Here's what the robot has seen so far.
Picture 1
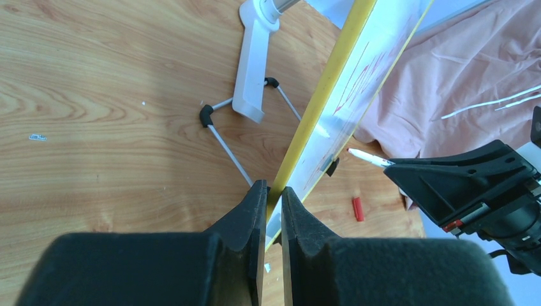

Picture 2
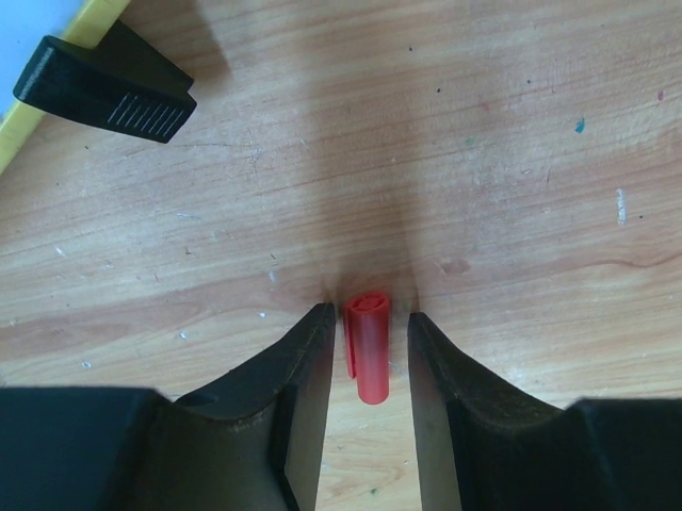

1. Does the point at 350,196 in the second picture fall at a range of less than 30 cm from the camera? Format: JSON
{"answer": true}
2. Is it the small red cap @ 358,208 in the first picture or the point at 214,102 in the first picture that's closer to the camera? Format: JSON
{"answer": "point at 214,102 in the first picture"}
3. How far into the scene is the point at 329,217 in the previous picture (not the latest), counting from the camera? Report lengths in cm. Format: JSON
{"answer_cm": 41.7}
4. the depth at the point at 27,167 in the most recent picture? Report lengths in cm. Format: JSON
{"answer_cm": 13.2}
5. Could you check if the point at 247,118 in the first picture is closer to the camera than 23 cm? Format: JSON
{"answer": false}
